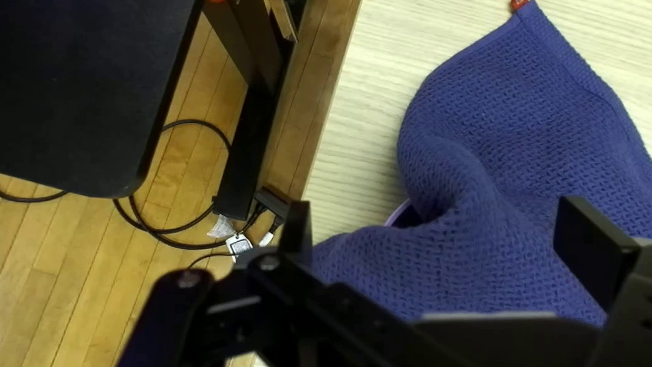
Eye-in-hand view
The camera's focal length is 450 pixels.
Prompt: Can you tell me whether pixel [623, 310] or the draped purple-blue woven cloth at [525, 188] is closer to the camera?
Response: Pixel [623, 310]

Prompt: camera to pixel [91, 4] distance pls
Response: 27.5 centimetres

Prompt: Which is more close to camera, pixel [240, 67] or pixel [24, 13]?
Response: Pixel [24, 13]

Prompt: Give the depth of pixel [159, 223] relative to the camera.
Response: 102.6 centimetres

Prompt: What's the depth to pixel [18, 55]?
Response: 27.1 centimetres

